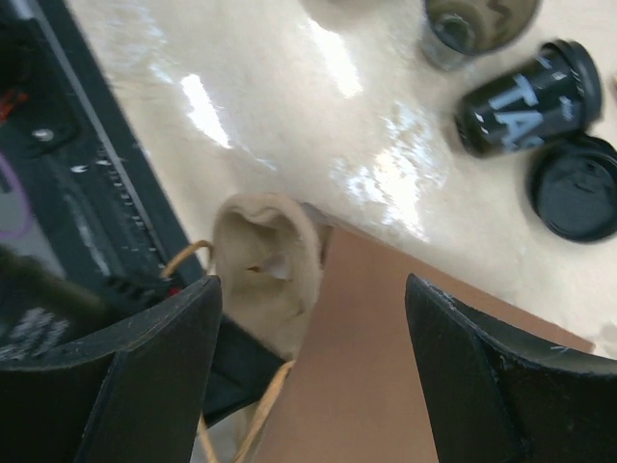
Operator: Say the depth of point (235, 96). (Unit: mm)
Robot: 402
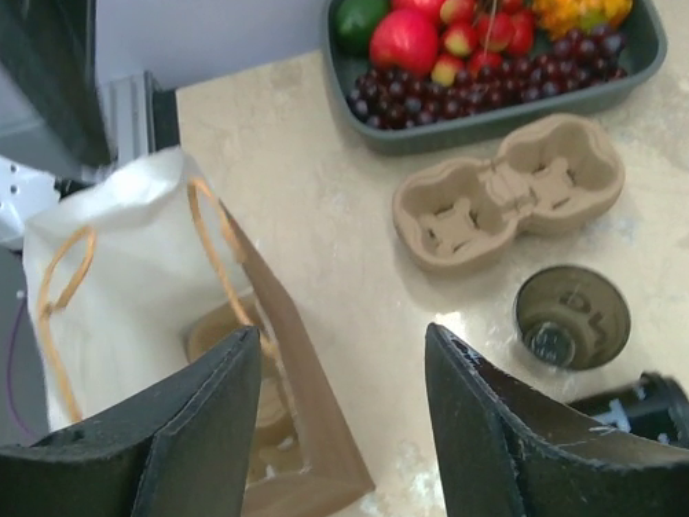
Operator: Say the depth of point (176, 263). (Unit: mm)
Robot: 444
